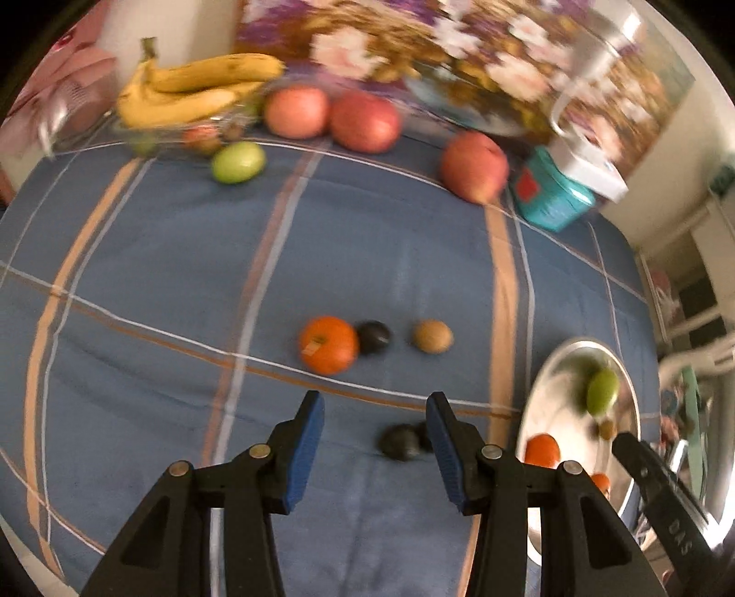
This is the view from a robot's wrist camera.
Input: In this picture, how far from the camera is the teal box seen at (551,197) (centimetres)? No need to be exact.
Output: 25 centimetres
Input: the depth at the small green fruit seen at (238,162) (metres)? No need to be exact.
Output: 0.20 metres
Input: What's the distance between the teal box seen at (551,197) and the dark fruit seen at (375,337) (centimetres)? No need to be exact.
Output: 27 centimetres
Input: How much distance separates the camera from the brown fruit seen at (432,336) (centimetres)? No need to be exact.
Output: 19 centimetres
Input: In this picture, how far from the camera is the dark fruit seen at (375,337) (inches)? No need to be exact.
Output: 7 inches
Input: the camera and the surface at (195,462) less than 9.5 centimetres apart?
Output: no
